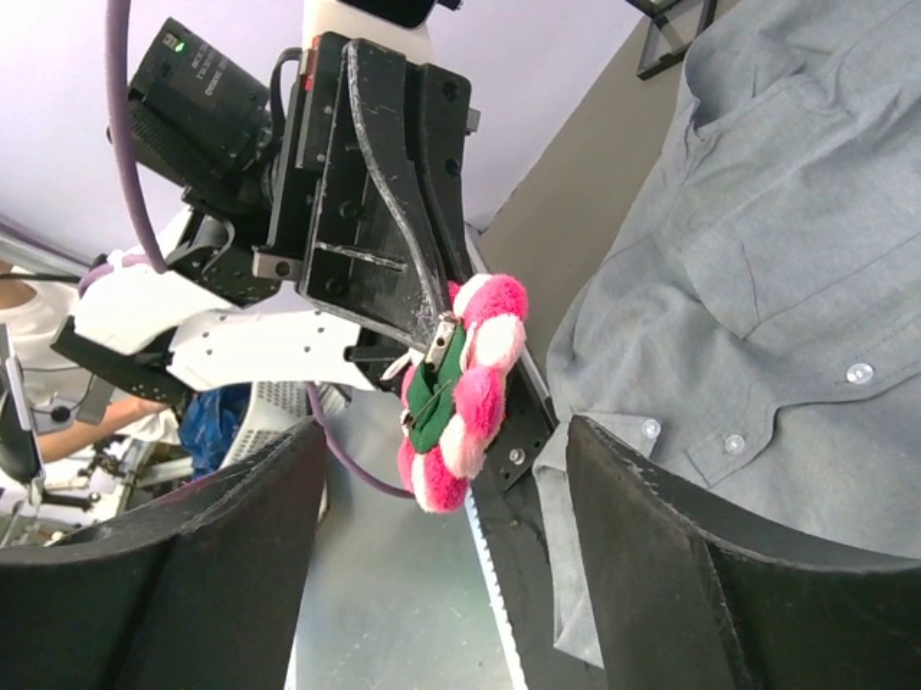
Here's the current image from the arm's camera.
Input: State whether the fingertips appear to the right or left of the garment @ (740, 338) in the image.
Output: Left
Input: For the gripper to distance itself from the pale button @ (861, 373), does it need to move left or right?
Output: Left
